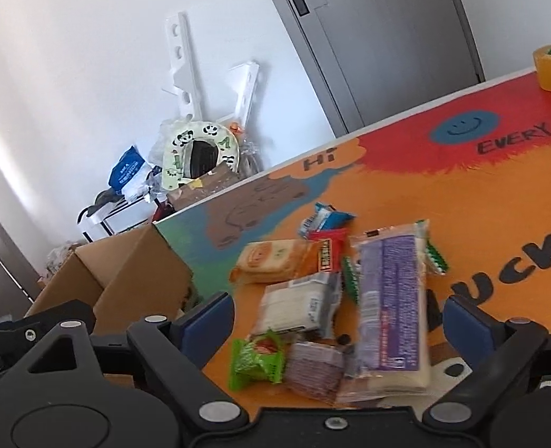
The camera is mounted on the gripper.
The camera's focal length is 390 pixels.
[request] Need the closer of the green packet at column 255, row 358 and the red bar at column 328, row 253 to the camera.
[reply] The green packet, I think.
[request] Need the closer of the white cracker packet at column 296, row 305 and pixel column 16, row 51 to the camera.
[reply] The white cracker packet at column 296, row 305, I think.
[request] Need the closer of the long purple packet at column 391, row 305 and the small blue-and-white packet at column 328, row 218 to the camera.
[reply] The long purple packet, I think.
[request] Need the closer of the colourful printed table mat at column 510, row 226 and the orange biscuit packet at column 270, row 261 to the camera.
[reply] The colourful printed table mat, I think.
